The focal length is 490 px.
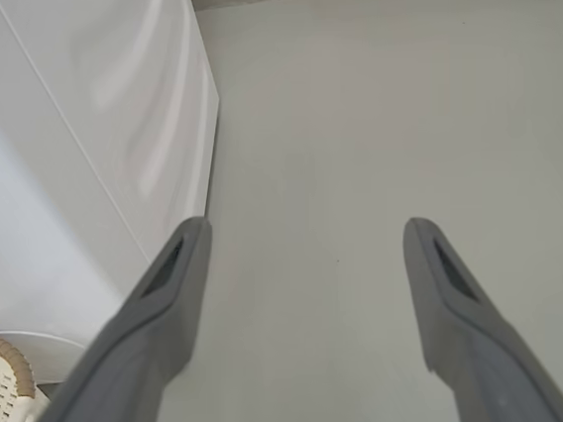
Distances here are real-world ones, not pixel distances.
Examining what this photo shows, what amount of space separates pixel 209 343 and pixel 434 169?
1.066 ft

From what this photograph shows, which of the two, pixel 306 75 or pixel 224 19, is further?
pixel 224 19

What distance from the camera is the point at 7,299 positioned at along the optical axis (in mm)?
353

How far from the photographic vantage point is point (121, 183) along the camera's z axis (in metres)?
0.364

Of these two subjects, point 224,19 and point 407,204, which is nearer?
point 407,204

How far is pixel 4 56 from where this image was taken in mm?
236

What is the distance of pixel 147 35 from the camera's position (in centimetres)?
43.1

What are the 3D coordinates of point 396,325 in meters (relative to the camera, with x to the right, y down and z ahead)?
(0.110, 0.108, 0.474)

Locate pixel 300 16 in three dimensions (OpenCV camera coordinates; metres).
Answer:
(0.036, -0.357, 0.858)

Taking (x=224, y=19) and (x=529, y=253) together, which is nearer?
(x=529, y=253)

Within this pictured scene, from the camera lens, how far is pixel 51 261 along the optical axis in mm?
315

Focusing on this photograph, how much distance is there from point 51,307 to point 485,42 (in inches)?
27.22

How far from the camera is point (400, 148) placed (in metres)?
0.619

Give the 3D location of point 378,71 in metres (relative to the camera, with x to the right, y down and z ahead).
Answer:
(0.149, -0.213, 0.725)

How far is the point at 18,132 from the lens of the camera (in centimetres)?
24.5

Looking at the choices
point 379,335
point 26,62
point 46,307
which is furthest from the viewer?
point 379,335

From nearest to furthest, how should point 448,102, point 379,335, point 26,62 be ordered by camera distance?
point 26,62
point 379,335
point 448,102

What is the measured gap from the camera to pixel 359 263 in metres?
0.523

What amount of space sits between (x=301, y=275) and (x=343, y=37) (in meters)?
0.461

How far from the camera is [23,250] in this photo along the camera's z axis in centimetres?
30.5

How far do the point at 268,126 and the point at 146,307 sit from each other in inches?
24.43

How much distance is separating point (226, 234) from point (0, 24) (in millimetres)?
372

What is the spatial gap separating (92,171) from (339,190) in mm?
333
